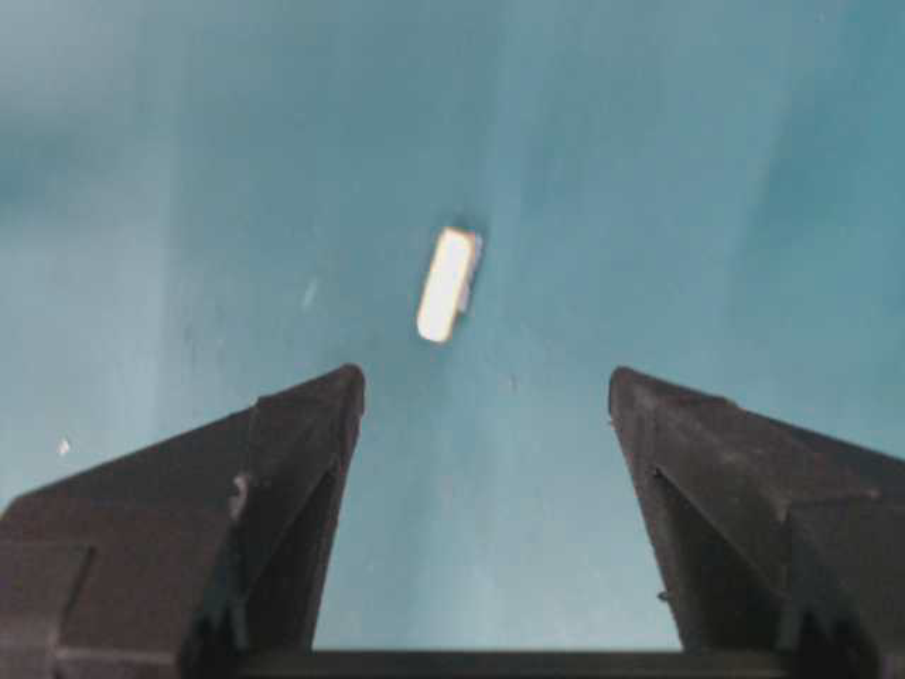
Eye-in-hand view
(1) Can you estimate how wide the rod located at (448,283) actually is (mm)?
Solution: 12 mm
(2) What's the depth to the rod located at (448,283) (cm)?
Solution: 20.8 cm
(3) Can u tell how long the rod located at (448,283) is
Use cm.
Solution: 2.7 cm
